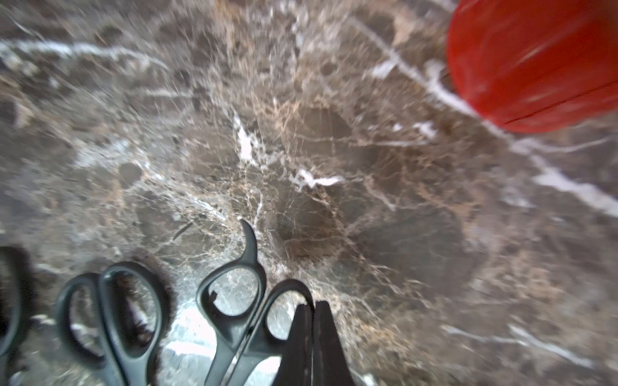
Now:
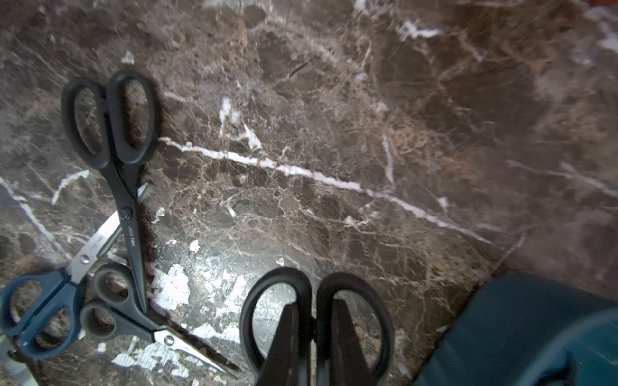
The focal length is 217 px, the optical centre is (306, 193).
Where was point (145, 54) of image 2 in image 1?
[14, 223]
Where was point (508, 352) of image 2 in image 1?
out of view
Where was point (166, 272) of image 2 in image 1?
out of view
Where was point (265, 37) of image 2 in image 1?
[143, 197]
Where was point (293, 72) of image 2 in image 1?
[177, 234]
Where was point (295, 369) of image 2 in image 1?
on the gripper
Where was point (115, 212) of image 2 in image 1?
out of view
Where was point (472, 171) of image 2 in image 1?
[400, 341]
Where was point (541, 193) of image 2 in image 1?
[491, 366]
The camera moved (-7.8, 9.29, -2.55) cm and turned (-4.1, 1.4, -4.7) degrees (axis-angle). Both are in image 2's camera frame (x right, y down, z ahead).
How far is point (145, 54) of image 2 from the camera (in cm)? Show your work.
In image 1: (14, 223)
Lens distortion: small, but non-square pixels can throw off triangulation
Estimated depth ≈ 16.9 cm
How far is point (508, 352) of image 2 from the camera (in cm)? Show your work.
In image 1: out of view, so can't triangulate
Estimated depth ≈ 11.8 cm
